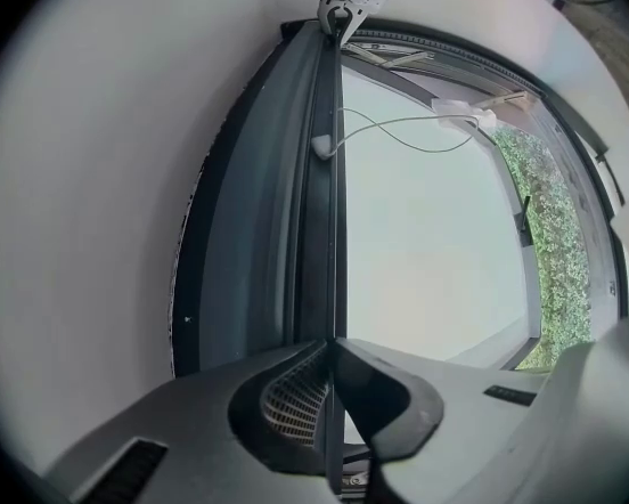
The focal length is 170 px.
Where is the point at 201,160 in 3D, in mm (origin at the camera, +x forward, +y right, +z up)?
(162, -127, 100)

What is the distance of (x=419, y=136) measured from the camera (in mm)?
338

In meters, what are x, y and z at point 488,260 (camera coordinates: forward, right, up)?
(0.290, 0.408, -0.022)

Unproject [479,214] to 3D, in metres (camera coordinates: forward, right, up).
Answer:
(0.317, 0.413, 0.095)

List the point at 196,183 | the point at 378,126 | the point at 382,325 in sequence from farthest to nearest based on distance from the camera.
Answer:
the point at 378,126 > the point at 382,325 > the point at 196,183

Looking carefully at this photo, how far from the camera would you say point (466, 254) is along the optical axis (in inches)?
10.94

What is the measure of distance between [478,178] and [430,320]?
46.7 centimetres

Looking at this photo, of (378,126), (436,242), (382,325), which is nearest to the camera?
(382,325)

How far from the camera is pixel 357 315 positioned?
0.708 ft

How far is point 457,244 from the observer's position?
0.913 ft

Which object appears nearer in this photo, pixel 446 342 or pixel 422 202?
pixel 446 342

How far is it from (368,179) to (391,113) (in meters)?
0.256

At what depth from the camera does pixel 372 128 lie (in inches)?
12.26

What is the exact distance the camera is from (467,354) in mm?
226

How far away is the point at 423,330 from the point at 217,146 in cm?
37.7

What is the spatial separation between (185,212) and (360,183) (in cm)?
24.9

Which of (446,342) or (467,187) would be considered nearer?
(446,342)

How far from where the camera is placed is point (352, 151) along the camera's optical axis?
11.21 inches

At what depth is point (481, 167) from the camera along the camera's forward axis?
1.256ft

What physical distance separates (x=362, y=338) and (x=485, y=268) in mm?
343

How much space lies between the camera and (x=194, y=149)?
0.149 metres

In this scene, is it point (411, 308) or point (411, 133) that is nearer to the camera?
point (411, 308)

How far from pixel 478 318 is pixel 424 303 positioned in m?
0.167
